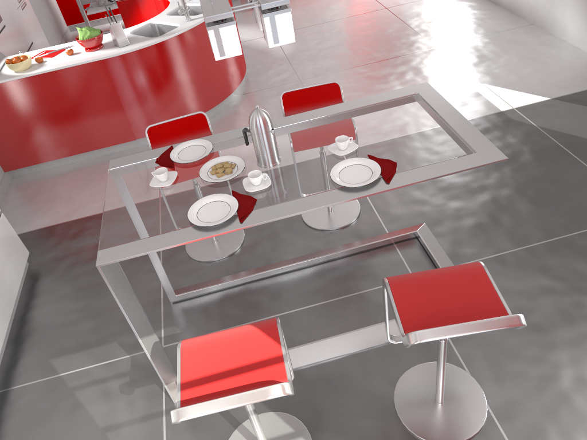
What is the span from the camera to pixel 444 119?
7.81 feet

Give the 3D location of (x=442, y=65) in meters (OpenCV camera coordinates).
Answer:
(1.48, -1.54, 5.05)

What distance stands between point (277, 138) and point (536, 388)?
1.69 metres

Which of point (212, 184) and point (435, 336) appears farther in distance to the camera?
point (212, 184)

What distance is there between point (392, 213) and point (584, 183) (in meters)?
1.28

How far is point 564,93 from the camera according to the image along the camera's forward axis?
429cm

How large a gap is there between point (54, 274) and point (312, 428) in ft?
7.10

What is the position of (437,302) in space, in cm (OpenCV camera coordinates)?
(54, 31, 190)

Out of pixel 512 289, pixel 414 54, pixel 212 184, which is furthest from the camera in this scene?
pixel 414 54

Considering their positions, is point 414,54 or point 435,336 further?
point 414,54

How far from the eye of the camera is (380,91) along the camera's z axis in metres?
4.83

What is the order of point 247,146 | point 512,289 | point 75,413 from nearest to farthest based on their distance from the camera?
1. point 247,146
2. point 75,413
3. point 512,289

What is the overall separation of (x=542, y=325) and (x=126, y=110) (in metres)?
3.64

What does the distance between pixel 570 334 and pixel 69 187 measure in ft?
12.7

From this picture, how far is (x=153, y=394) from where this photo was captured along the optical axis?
265cm

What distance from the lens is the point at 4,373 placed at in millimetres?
2911

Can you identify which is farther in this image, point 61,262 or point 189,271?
point 61,262

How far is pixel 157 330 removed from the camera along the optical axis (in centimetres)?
298

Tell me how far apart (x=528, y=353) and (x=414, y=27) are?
4500mm

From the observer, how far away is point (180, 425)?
2493 mm

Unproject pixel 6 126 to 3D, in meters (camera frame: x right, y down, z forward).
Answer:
(-2.44, -0.80, 4.33)

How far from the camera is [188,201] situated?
2192 millimetres

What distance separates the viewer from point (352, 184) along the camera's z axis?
6.88 feet
